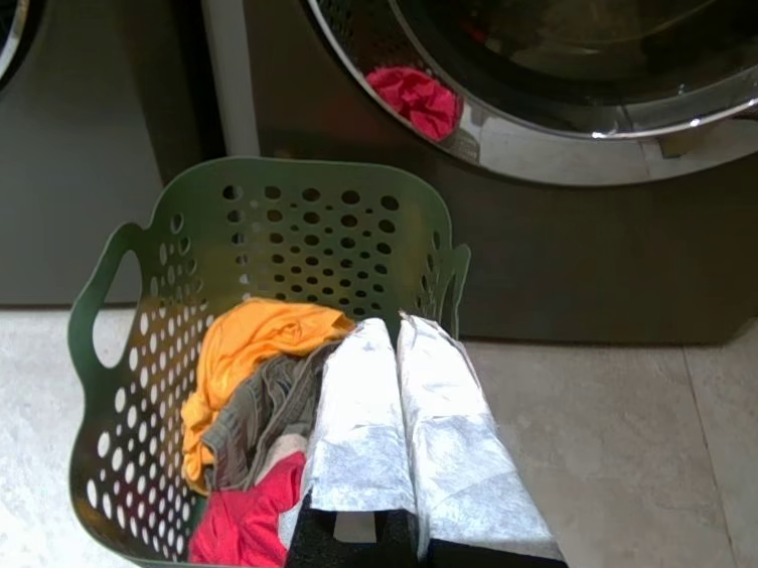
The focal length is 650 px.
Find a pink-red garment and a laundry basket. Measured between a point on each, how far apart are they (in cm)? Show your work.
Pink-red garment: pixel (421, 99), depth ≈ 56.3 cm
Laundry basket: pixel (322, 233), depth ≈ 69.6 cm
Offset across the image ≈ 12.7 cm
Depth offset = 69.6 - 56.3 = 13.3 cm
Straight-line distance = √(offset across the image² + depth offset²) = √(12.7² + 13.3²) = 18.4 cm
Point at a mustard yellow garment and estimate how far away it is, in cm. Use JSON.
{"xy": [269, 328], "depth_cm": 73.0}
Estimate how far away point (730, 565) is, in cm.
74.1
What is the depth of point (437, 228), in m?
0.609
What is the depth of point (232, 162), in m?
0.627
